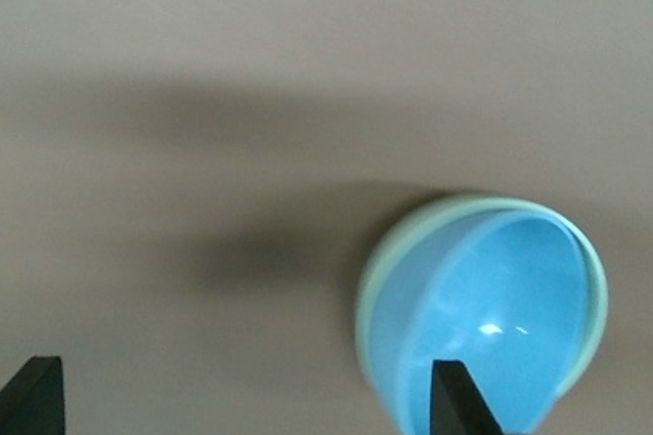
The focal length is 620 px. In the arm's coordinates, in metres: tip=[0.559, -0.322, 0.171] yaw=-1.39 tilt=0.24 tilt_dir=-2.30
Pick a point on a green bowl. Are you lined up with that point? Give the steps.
Green bowl: pixel (376, 296)
Where the gripper would land: (219, 165)
Error right in the image ≈ 0.072 m
Error up in the image ≈ -0.056 m
Image right, in the arm's axes = (cos(yaw), sin(yaw)) = (cos(-1.39), sin(-1.39)) = (0.180, -0.984)
Image up, in the arm's axes = (-sin(yaw), cos(yaw)) = (0.984, 0.180)
Move = error right * image right + error up * image up = 0.072 * (0.180, -0.984) + (-0.056) * (0.984, 0.180) = (-0.042, -0.081) m
Target = tip + move = (0.559, -0.322) + (-0.042, -0.081) = (0.517, -0.403) m
Length of the move = sqrt((-0.042)^2 + (-0.081)^2) = 0.091 m
Lined up (within 0.02 m)? 0.091 >= 0.02, so no
